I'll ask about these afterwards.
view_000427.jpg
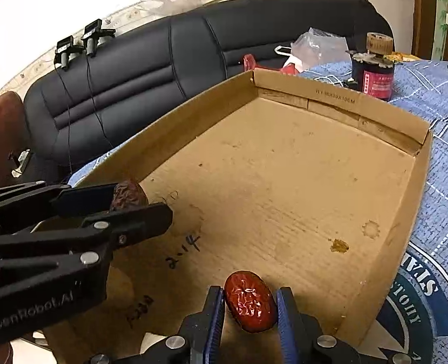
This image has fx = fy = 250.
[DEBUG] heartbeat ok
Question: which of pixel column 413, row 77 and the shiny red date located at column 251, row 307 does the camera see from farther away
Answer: pixel column 413, row 77

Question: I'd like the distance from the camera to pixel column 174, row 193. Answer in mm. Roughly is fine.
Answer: 199

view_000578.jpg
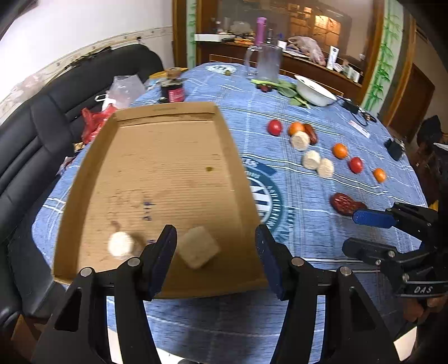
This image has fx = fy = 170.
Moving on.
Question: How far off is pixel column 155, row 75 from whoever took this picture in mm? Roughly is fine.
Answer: 969

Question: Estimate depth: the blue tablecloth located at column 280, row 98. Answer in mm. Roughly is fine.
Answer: 434

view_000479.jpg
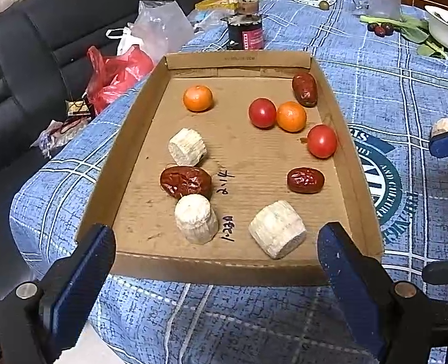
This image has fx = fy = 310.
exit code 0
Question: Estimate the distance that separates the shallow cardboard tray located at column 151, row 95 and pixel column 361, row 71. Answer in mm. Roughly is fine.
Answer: 295

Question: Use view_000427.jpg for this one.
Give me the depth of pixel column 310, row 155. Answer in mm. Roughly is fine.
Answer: 206

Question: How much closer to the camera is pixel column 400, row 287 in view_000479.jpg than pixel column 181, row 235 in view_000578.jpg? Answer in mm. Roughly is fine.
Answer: 95

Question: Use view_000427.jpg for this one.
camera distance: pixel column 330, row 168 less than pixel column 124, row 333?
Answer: No

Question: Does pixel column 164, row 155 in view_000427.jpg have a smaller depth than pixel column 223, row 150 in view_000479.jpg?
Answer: Yes

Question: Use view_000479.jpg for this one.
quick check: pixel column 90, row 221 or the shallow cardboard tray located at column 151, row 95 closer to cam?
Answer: pixel column 90, row 221

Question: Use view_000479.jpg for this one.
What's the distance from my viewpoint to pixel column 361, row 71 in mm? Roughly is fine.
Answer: 396

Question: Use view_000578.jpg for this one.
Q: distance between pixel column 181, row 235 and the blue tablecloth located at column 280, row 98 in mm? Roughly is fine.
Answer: 458

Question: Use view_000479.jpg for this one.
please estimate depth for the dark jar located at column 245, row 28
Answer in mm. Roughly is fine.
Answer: 433

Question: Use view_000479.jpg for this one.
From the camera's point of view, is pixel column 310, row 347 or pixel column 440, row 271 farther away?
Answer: pixel column 310, row 347

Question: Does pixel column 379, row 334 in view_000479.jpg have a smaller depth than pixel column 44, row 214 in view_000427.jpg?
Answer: Yes

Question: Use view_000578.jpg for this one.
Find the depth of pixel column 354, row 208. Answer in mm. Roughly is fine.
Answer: 186

